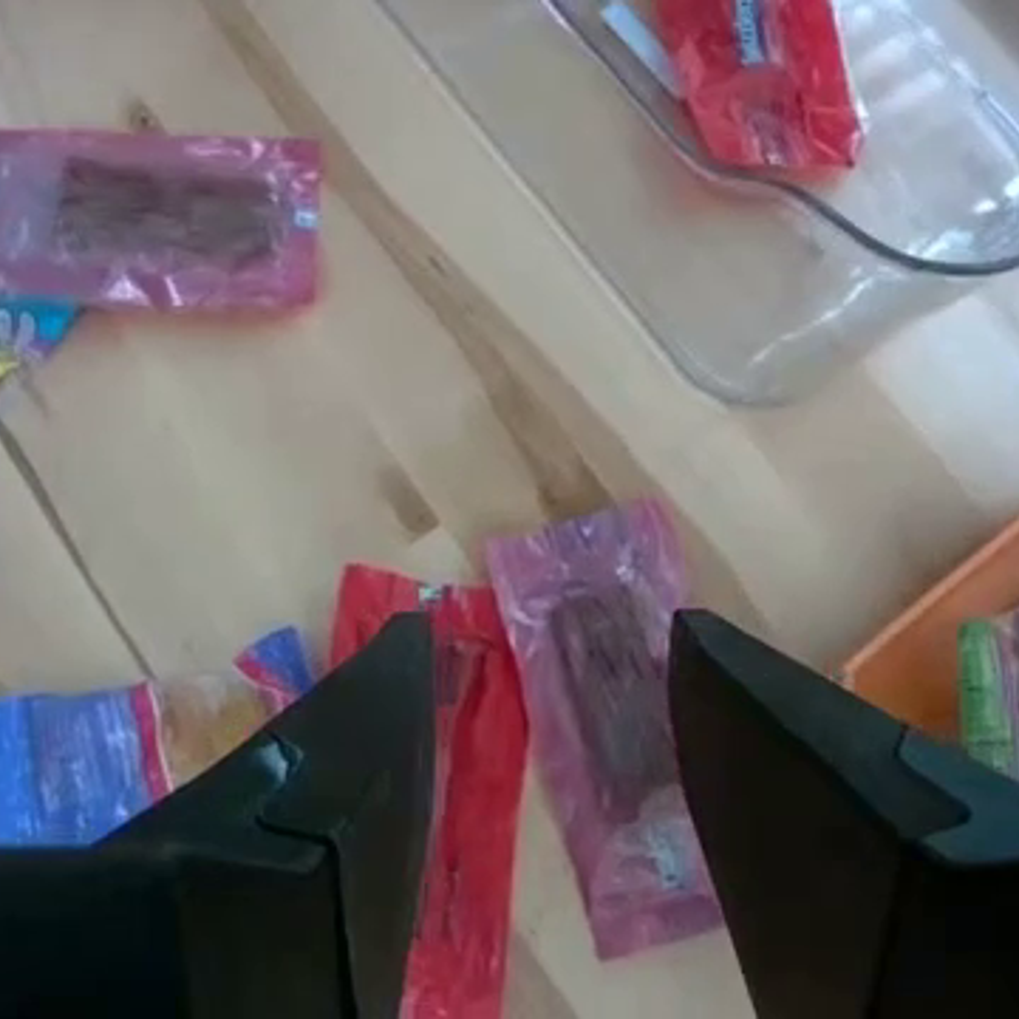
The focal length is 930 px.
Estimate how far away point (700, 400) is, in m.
0.270
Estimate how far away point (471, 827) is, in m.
0.231
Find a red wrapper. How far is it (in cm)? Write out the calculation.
Position in the image: (754, 46)
Endpoints: (686, 86), (850, 86)
Apparent span = 850 - 686 = 164 px
True span: about 5.2 cm
Depth = focal length * true span / apparent span = 930 * 5.2 / 164 = 29.5 cm
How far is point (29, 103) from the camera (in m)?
0.279
